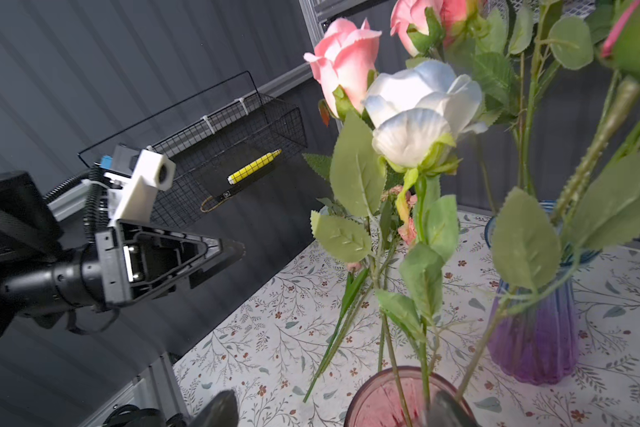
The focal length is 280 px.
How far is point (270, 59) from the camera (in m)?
0.669
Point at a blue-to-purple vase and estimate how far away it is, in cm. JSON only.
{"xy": [534, 340], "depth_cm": 33.3}
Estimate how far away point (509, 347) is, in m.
0.364
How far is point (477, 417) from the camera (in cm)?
38.0
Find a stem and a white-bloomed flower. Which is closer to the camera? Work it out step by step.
Stem: pixel (629, 90), depth ≈ 11.0 cm
White-bloomed flower: pixel (421, 103), depth ≈ 16.3 cm
Compare the depths: 11.0 < 16.3
Closer to the camera: stem
